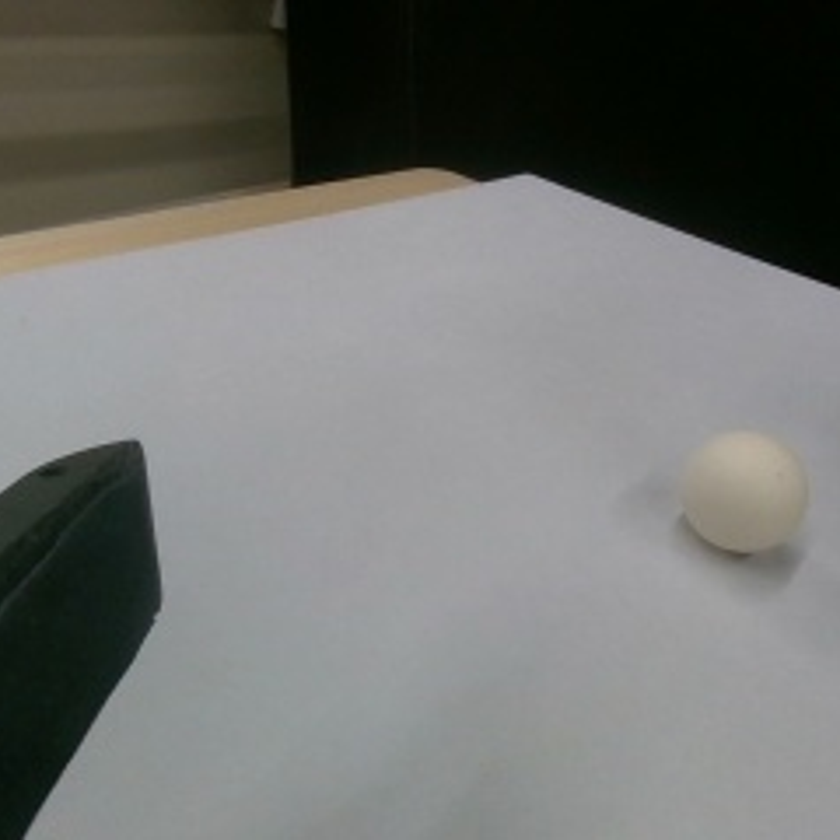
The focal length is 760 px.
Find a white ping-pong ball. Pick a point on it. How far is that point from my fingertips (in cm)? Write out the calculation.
Where the fingertips would meet: pixel (502, 471), depth ≈ 11.4 cm
White ping-pong ball: pixel (743, 488), depth ≈ 23.5 cm
Forward = object depth - fingertip depth = 23.5 - 11.4 = 12.1 cm
Right of the fingertips ≈ 8.5 cm
Down from the fingertips ≈ 1.3 cm
Distance = sqrt(forward^2 + right^2 + down^2) = sqrt(12.1^2 + 8.5^2 + 1.3^2) = 14.8 cm
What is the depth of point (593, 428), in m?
0.312
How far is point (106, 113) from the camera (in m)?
1.439
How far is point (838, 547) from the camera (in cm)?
26.7
